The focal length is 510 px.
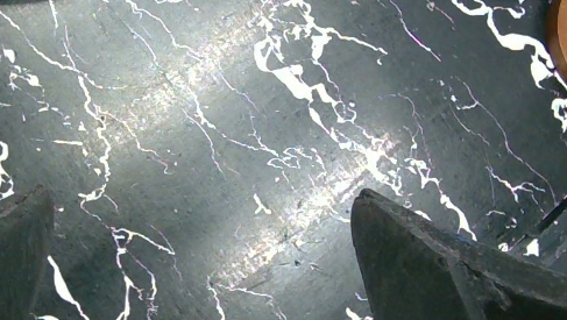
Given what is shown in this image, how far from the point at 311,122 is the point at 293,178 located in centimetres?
3.9

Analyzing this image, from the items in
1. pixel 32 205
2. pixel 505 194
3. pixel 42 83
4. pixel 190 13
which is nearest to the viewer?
pixel 32 205

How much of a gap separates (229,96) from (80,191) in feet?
0.367

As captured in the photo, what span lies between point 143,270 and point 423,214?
0.187 meters

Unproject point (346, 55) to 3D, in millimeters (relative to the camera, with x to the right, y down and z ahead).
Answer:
(41, -71, 346)

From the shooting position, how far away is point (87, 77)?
0.990 ft

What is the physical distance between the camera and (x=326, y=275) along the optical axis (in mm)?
336

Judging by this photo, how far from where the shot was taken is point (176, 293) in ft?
1.019

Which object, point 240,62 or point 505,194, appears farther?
point 505,194

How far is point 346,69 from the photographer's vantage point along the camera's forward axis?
1.133 ft

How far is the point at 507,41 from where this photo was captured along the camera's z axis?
0.377 metres

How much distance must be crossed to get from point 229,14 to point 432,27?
0.142 metres

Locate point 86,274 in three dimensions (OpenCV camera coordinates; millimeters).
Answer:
(-120, 70, 297)

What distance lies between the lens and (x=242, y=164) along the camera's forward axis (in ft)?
1.065

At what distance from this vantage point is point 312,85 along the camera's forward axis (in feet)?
1.112

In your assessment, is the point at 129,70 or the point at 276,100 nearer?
the point at 129,70

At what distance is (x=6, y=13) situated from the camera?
0.953 ft

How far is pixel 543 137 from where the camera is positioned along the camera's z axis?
0.380 metres

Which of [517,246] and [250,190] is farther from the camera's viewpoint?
[517,246]

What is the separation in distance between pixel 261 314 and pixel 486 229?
0.536 ft

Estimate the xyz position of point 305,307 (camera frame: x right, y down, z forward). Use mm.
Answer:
(13, 94, 331)

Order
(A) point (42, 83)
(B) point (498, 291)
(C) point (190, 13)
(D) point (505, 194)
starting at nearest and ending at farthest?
(B) point (498, 291)
(A) point (42, 83)
(C) point (190, 13)
(D) point (505, 194)

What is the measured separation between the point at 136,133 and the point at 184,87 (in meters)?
0.042
